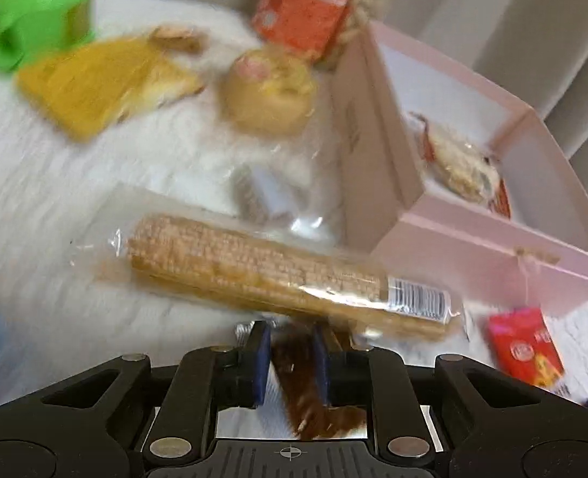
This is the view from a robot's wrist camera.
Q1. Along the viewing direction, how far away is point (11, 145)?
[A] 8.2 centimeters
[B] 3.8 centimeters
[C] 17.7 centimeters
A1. C

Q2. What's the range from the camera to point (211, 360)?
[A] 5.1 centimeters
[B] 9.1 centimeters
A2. B

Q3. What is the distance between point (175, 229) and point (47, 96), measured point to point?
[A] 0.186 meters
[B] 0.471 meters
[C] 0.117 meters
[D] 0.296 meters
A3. C

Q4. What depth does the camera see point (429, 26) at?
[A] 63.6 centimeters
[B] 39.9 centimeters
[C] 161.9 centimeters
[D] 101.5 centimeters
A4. B

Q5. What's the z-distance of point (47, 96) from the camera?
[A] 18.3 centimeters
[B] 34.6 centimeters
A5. A

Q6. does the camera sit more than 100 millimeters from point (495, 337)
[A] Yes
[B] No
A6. A

